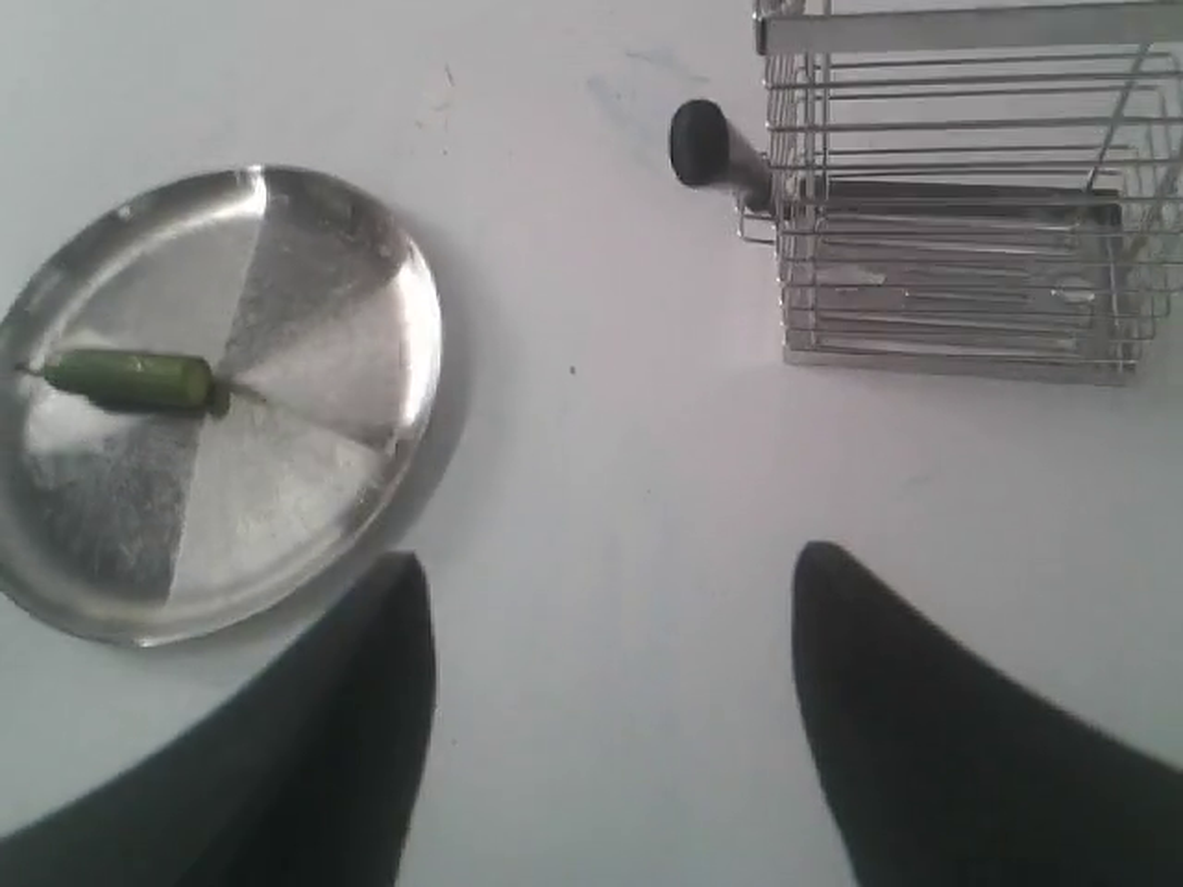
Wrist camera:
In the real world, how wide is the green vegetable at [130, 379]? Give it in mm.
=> approx. 31 mm
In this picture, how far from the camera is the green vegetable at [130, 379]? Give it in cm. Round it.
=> approx. 47 cm
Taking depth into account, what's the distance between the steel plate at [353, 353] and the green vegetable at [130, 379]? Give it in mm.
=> approx. 115 mm
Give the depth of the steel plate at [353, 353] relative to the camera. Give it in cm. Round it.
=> approx. 47 cm
